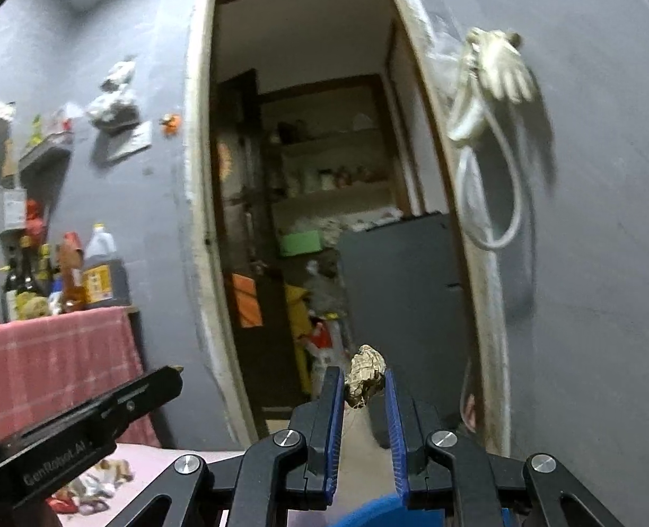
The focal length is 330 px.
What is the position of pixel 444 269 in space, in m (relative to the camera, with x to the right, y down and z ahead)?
(0.436, 0.018, 1.139)

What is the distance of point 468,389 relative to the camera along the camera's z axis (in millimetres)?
1076

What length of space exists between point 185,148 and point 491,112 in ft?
2.623

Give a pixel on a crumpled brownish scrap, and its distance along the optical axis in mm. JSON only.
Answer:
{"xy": [365, 376], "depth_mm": 117}

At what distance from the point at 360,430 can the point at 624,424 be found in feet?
3.816

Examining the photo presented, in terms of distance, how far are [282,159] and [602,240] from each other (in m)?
1.990

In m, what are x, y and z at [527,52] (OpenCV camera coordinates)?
(0.418, -0.476, 0.496)

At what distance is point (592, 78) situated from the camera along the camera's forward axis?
342 mm

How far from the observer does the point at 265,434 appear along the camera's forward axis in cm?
89.3

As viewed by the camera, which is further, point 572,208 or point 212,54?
point 212,54

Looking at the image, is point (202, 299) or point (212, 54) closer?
point (202, 299)

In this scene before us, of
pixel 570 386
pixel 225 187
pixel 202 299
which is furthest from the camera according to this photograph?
pixel 225 187

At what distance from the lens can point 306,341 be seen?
1.709 meters

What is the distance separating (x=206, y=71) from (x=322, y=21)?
101.0 cm

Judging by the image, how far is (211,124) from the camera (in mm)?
916

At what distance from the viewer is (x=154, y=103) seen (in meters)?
0.847

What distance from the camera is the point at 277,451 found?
7.0cm

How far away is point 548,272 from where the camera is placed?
0.625m
